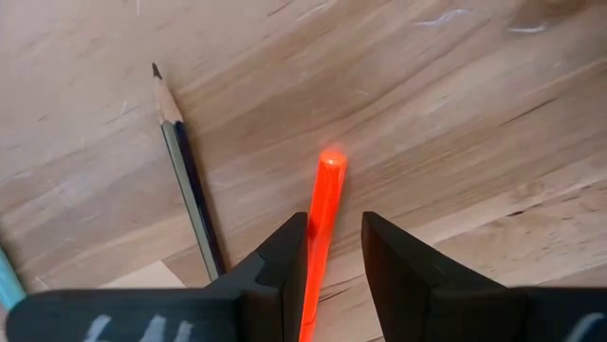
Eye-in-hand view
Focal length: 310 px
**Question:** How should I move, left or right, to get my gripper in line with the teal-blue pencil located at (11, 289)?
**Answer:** Confirmed: left.

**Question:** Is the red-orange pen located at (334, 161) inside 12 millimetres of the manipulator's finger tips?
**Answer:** no

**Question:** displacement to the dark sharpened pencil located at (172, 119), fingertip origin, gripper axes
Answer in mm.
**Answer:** Travel 54 millimetres left, 37 millimetres up and 0 millimetres forward.

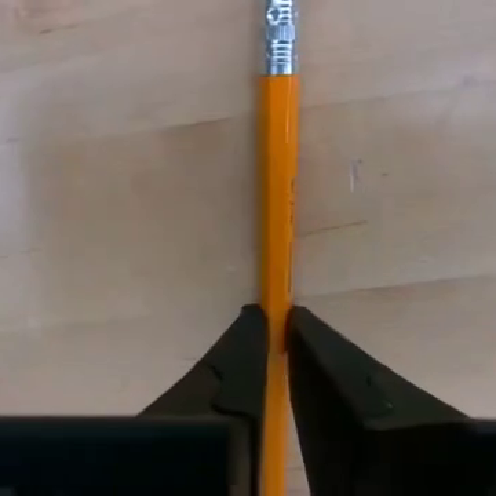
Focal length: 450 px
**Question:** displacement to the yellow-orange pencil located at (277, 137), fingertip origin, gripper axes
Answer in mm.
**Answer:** Travel 3 millimetres left, 46 millimetres up and 2 millimetres back.

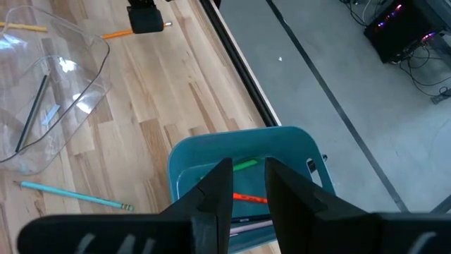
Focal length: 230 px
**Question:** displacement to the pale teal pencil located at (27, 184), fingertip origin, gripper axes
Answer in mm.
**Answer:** Travel 338 millimetres left, 158 millimetres down and 213 millimetres forward.

